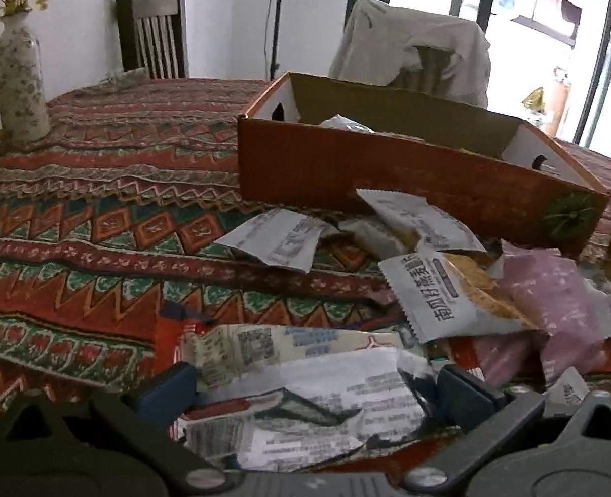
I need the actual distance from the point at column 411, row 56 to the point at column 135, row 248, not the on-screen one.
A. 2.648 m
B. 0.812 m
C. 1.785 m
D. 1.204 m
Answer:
D. 1.204 m
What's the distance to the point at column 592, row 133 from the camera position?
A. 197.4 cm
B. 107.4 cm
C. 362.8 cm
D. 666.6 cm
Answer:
A. 197.4 cm
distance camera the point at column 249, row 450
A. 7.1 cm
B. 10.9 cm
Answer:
B. 10.9 cm
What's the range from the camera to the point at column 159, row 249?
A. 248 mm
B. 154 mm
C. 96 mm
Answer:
A. 248 mm
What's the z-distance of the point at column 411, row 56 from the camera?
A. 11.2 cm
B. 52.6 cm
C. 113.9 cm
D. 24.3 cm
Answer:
C. 113.9 cm
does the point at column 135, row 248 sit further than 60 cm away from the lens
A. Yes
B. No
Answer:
B. No
